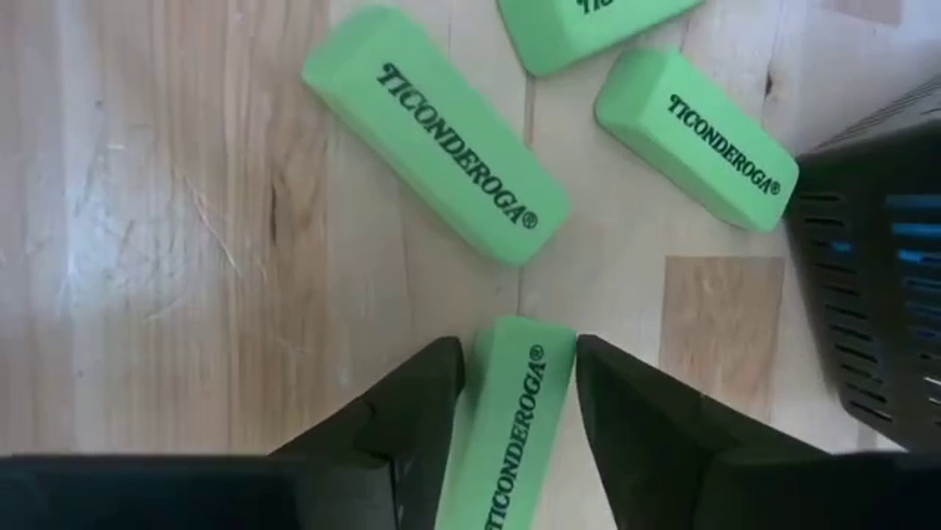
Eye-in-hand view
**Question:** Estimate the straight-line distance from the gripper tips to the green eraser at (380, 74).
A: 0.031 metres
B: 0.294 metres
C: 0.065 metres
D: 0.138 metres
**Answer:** C

